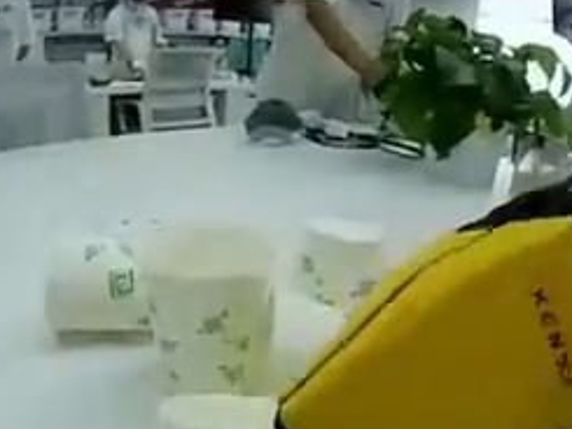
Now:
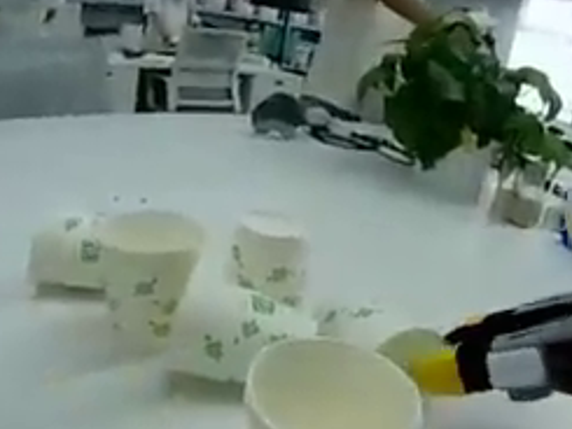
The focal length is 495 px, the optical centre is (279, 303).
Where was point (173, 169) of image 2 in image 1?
[179, 186]
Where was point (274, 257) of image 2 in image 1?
[355, 267]
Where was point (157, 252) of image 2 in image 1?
[225, 276]
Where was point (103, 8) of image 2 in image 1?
[64, 40]
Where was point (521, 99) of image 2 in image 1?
[529, 76]
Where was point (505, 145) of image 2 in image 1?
[518, 127]
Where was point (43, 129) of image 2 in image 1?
[26, 160]
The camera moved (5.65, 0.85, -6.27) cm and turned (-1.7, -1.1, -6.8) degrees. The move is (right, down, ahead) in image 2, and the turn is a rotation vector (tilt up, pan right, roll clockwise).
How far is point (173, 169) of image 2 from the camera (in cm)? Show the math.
Match in image 1: (179, 186)
Lens distortion: too large to triangulate
Depth by eye: about 73.3 cm
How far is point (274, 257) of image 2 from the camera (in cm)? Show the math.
Match in image 1: (355, 267)
Lens distortion: small
Corrected for the turn = (355, 267) rotated by (1.7, 1.1, 6.8) degrees = (370, 262)
Shift in x = 370 - 274 = 96 px
Pixels from centre = 370 - 279 = 91 px
Depth = (focal length * move right - pixels from centre * move ahead) / shift = (495 * 5.65 - 91 * (-6.27)) / 96 = (2796.75 - (-570.57)) / 96 = 3367.32 / 96 = 35.1 cm
